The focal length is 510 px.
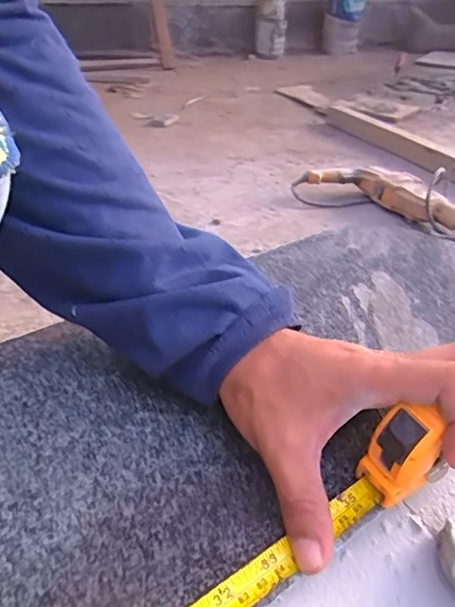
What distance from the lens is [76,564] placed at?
226mm

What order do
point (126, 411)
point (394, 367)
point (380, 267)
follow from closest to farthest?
point (394, 367) → point (126, 411) → point (380, 267)

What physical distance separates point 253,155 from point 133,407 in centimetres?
130.3

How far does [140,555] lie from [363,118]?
5.542ft

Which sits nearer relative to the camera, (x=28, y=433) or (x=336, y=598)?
(x=336, y=598)

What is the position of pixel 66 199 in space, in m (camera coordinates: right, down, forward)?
(-0.080, -0.052, 0.263)

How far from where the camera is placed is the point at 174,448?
27.5 centimetres

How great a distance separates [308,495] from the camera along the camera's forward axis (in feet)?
0.75

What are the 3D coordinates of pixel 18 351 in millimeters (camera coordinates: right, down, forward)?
(-129, 30, 327)

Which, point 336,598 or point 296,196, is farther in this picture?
point 296,196

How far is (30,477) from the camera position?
0.849 feet

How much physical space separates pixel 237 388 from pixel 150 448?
0.06 m

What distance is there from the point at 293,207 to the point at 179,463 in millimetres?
985

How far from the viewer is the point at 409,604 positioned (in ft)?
0.77

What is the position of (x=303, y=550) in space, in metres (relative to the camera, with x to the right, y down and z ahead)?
(0.034, 0.109, 0.224)

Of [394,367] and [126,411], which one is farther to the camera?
[126,411]

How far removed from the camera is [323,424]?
238mm

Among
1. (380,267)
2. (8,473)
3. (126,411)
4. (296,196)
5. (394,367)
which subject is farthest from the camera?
(296,196)

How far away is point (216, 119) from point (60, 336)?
1.57 meters

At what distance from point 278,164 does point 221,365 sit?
4.041 feet

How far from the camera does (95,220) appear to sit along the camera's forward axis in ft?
0.87

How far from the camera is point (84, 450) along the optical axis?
0.892 feet

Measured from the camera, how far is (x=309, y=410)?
239 mm
